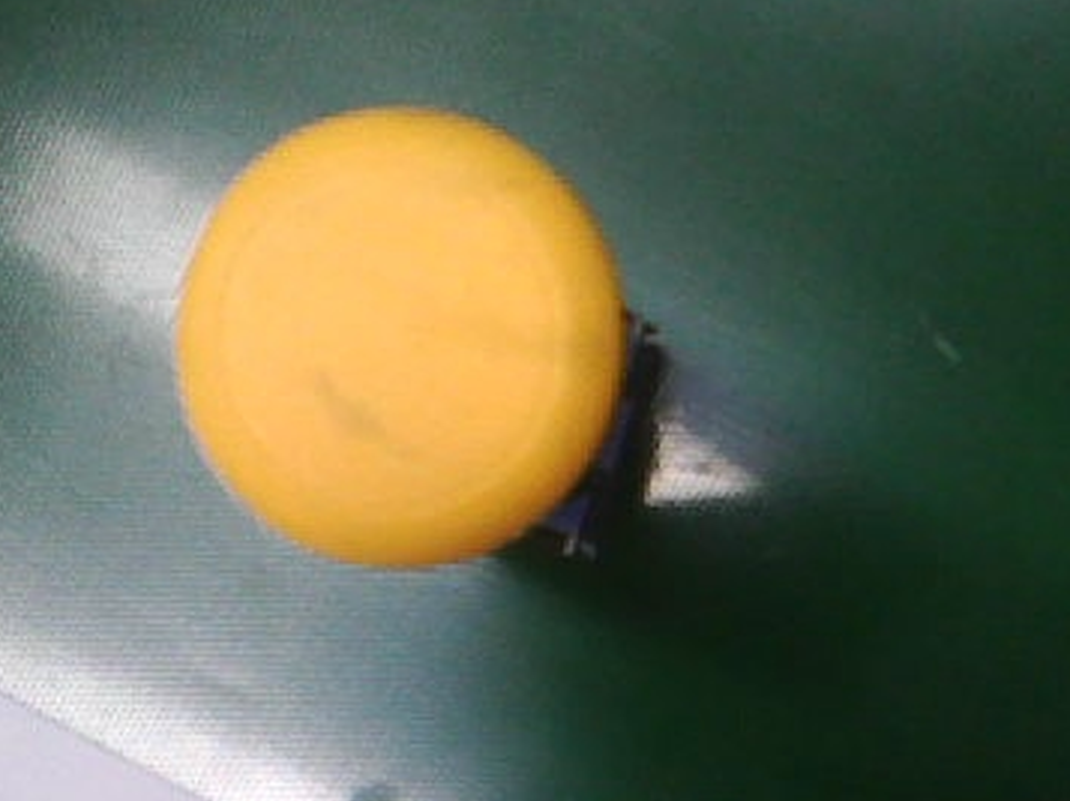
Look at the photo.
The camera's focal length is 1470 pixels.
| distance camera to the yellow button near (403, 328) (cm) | 10.2 |
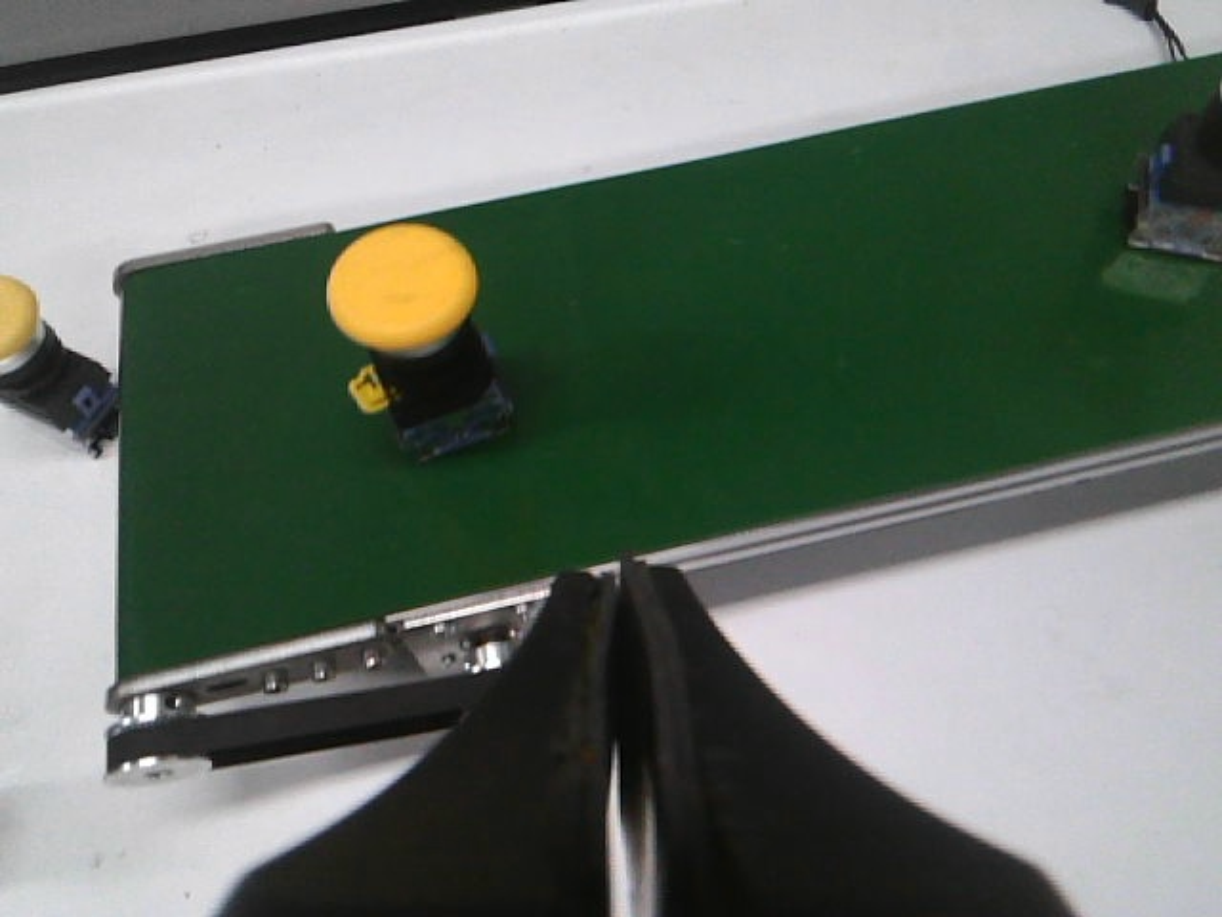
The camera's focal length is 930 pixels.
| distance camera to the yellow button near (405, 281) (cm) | 24.2 |
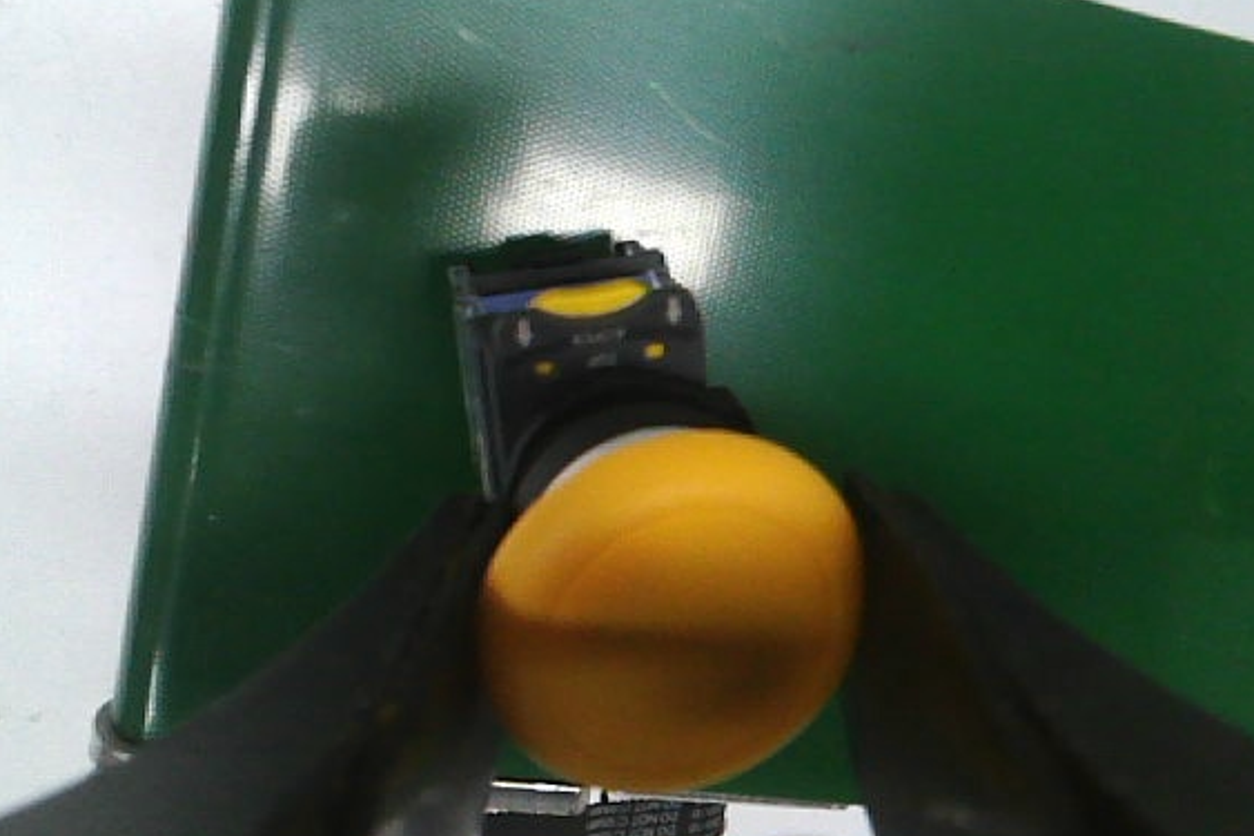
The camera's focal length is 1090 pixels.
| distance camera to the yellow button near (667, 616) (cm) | 10.6 |
